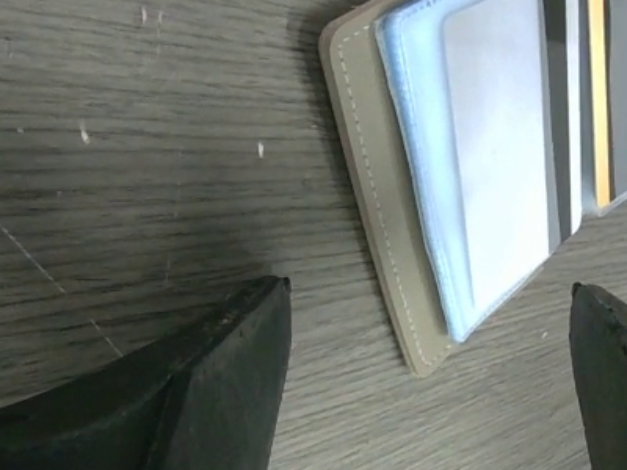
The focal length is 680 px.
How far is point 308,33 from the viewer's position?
140mm

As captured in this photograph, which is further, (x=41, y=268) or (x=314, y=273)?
(x=314, y=273)

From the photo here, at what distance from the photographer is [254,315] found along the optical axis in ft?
0.416

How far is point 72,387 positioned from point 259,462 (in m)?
0.046

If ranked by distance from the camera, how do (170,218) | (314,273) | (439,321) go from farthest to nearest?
(439,321)
(314,273)
(170,218)

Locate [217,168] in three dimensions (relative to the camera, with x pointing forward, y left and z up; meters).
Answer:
(0.137, 0.018, 0.013)

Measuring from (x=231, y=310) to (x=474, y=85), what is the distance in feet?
0.256

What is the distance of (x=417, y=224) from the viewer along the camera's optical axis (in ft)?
0.538

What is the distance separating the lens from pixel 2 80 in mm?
111

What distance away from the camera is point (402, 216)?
161mm

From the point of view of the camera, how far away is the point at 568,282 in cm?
23.6

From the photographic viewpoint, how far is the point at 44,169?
4.67 inches

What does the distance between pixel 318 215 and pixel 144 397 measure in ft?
0.249

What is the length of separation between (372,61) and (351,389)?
0.087 metres

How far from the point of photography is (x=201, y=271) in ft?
0.467

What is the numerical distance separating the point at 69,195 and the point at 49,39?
0.025 meters

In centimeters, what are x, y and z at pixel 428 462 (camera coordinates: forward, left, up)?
(21.4, -3.7, -7.2)

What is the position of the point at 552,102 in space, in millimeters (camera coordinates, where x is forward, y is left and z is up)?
(178, -66, 37)

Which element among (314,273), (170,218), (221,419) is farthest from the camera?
(314,273)

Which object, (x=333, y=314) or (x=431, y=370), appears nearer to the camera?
(x=333, y=314)

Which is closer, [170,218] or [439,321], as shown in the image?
[170,218]

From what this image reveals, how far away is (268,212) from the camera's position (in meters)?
0.148
